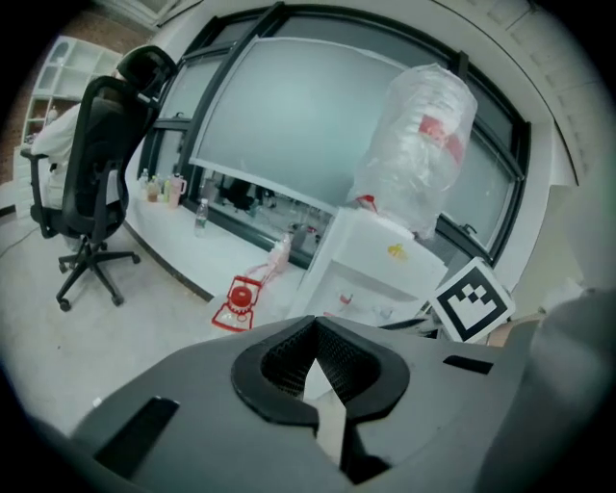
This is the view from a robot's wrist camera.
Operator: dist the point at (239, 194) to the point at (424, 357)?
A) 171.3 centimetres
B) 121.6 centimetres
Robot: B) 121.6 centimetres
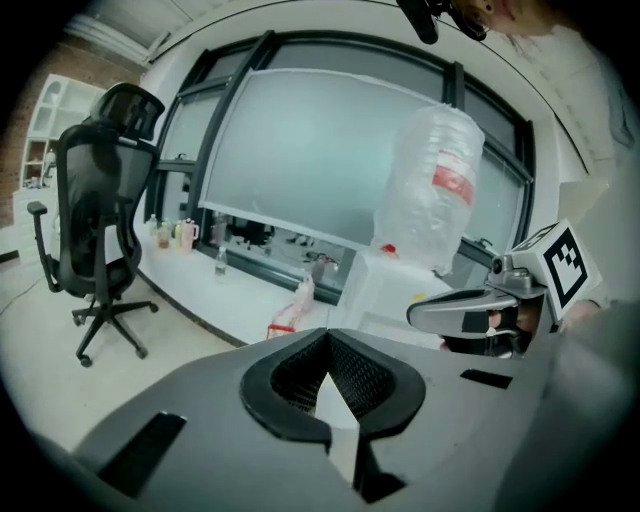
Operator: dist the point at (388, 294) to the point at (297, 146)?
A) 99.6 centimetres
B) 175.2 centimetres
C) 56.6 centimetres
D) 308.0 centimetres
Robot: A) 99.6 centimetres
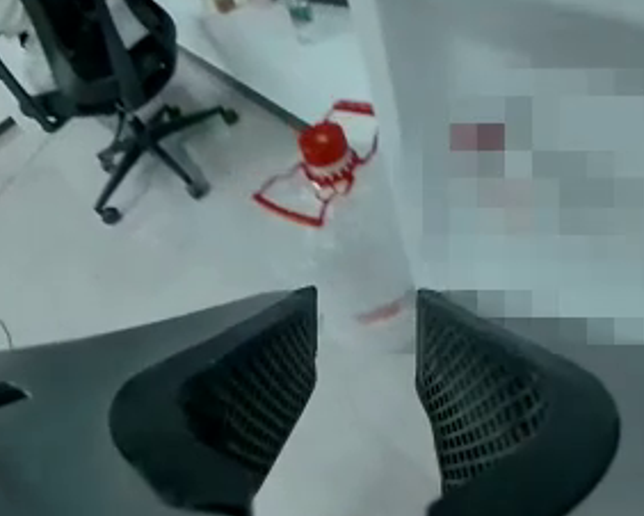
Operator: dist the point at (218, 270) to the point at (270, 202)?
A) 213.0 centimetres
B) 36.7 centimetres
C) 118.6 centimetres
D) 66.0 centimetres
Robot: D) 66.0 centimetres
